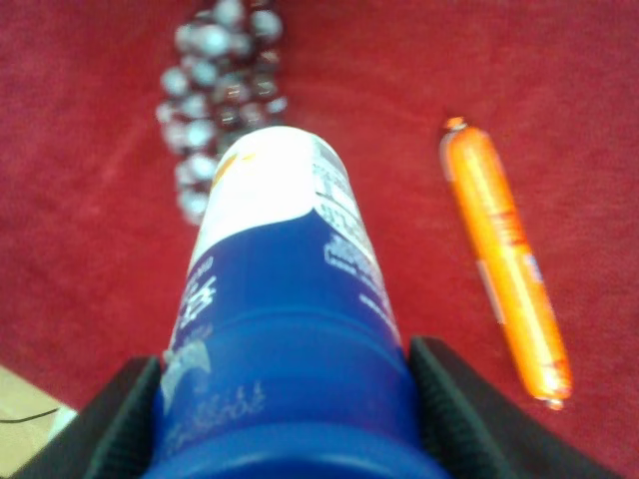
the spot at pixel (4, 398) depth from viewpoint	19.8 in.
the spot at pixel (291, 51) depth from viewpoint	16.0 in.
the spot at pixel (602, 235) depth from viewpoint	14.5 in.
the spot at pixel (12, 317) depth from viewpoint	19.3 in.
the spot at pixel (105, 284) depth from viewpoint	18.3 in.
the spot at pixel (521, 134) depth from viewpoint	14.7 in.
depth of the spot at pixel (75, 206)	18.3 in.
